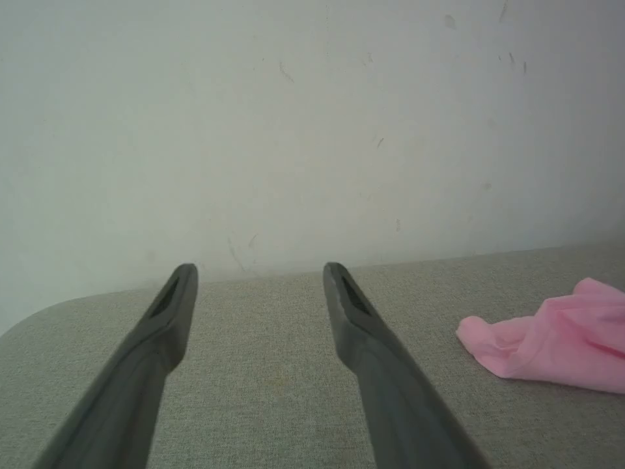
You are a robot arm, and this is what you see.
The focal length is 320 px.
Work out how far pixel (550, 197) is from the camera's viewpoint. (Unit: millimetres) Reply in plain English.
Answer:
The depth at pixel (550, 197) is 504 mm.
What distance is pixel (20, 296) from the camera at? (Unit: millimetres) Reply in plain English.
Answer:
The depth at pixel (20, 296) is 523 mm.
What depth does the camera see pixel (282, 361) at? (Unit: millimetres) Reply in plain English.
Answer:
From where the picture was taken, pixel (282, 361) is about 259 mm away.
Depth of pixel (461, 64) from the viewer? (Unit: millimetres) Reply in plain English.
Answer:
Along the camera's viewing axis, pixel (461, 64) is 402 mm out.
